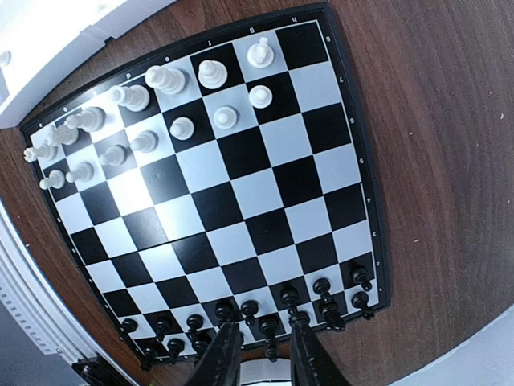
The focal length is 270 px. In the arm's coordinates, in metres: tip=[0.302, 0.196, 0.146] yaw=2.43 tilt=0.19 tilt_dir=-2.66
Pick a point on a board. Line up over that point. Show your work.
Board: at (252, 209)
Where the gripper would land: (253, 226)
Error right in the image ≈ 0.000 m
Error up in the image ≈ 0.014 m
Image right, in the arm's axes = (cos(yaw), sin(yaw)) = (cos(2.43), sin(2.43)) = (-0.757, 0.653)
Image up, in the arm's axes = (-sin(yaw), cos(yaw)) = (-0.653, -0.757)
Move = error right × image right + error up × image up = 0.000 × (-0.757, 0.653) + 0.014 × (-0.653, -0.757) = (-0.009, -0.011) m
New position = tip + move = (0.302, 0.196) + (-0.009, -0.011) = (0.293, 0.185) m
Length of the move = √((-0.009)² + (-0.011)²) = 0.014 m
Lined up to begin with (within 0.02 m)? 0.014 < 0.02, so yes
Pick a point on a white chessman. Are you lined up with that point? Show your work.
White chessman: at (159, 78)
Where the gripper would land: (253, 226)
Error right in the image ≈ -0.052 m
Error up in the image ≈ 0.106 m
Image right, in the arm's axes = (cos(yaw), sin(yaw)) = (cos(2.43), sin(2.43)) = (-0.757, 0.653)
Image up, in the arm's axes = (-sin(yaw), cos(yaw)) = (-0.653, -0.757)
Move = error right × image right + error up × image up = -0.052 × (-0.757, 0.653) + 0.106 × (-0.653, -0.757) = (-0.030, -0.114) m
New position = tip + move = (0.302, 0.196) + (-0.030, -0.114) = (0.272, 0.082) m
Length of the move = √((-0.030)² + (-0.114)²) = 0.118 m
Lined up (within 0.02 m)? 0.118 ≥ 0.02, so no
